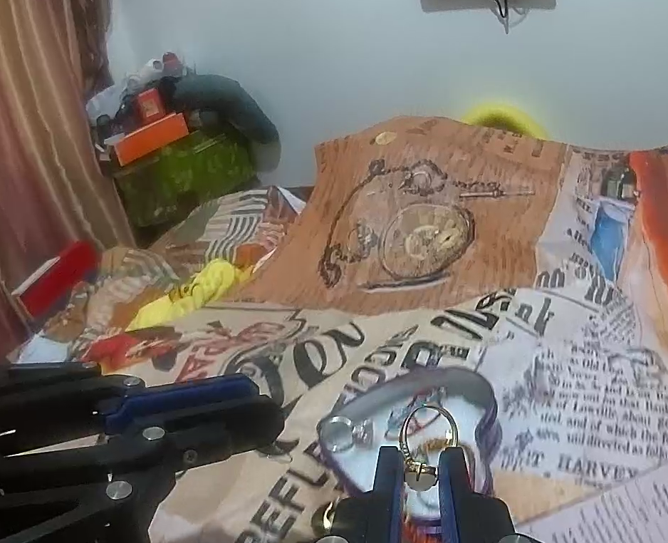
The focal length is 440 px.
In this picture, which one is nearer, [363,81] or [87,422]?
[87,422]

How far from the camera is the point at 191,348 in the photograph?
38.3cm

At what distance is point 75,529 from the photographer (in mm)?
67

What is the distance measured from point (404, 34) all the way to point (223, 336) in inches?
48.40

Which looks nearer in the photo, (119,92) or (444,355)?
(444,355)

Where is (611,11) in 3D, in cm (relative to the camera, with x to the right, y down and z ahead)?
(71.3, -79.1, 90.6)

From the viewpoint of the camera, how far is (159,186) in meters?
1.559

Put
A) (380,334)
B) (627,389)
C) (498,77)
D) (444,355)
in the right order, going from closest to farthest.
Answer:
(627,389)
(444,355)
(380,334)
(498,77)

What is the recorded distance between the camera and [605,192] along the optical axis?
0.581m

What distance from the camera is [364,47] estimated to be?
4.507ft

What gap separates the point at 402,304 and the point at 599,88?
3.501 ft

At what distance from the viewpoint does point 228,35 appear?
1595mm

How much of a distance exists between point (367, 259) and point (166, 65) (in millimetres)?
1463

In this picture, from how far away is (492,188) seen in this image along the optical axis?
1.864 feet

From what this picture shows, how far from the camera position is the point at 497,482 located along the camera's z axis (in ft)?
0.662

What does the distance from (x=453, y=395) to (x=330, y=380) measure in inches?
3.65

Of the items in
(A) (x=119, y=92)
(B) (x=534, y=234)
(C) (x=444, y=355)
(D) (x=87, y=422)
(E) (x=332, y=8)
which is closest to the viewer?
(D) (x=87, y=422)

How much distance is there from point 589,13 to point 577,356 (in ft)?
3.925

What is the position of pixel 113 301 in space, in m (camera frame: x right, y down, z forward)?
(-0.489, 0.045, 0.888)

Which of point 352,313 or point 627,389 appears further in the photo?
point 352,313

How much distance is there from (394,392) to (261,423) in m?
0.126

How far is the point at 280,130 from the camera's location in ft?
5.667

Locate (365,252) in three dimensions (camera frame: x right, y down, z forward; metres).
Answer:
(0.041, -0.025, 0.577)
